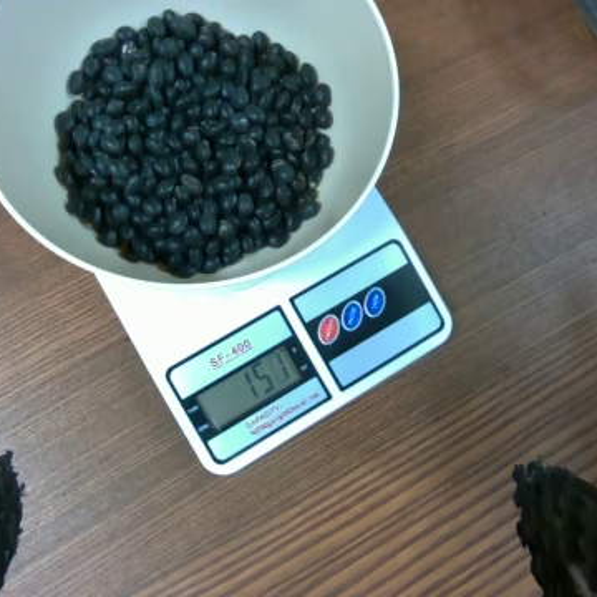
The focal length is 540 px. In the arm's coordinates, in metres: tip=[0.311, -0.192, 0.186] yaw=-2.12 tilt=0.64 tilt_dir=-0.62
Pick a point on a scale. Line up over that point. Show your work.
Scale: at (305, 357)
Where the gripper would land: (260, 432)
Gap right in the picture ≈ 0.022 m
Gap up in the picture ≈ 0.038 m
Picture right, in the arm's axes = (cos(yaw), sin(yaw)) = (cos(-2.12), sin(-2.12)) = (-0.522, -0.853)
Picture up, in the arm's axes = (-sin(yaw), cos(yaw)) = (0.853, -0.522)
Move = gap right × picture right + gap up × picture up = 0.022 × (-0.522, -0.853) + 0.038 × (0.853, -0.522) = (0.021, -0.039) m
New position = tip + move = (0.311, -0.192) + (0.021, -0.039) = (0.332, -0.231) m
Length of the move = √(0.021² + (-0.039)²) = 0.044 m
Already lined up (within 0.02 m)? 0.044 ≥ 0.02, so no
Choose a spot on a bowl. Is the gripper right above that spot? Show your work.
Bowl: at (364, 100)
Where the gripper would land: (260, 432)
Gap right in the picture ≈ 0.042 m
Gap up in the picture ≈ 0.148 m
Picture right, in the arm's axes = (cos(yaw), sin(yaw)) = (cos(-2.12), sin(-2.12)) = (-0.522, -0.853)
Picture up, in the arm's axes = (-sin(yaw), cos(yaw)) = (0.853, -0.522)
Move = gap right × picture right + gap up × picture up = 0.042 × (-0.522, -0.853) + 0.148 × (0.853, -0.522) = (0.104, -0.113) m
New position = tip + move = (0.311, -0.192) + (0.104, -0.113) = (0.415, -0.305) m
Length of the move = √(0.104² + (-0.113)²) = 0.154 m
Lined up (within 0.02 m)? 0.154 ≥ 0.02, so no
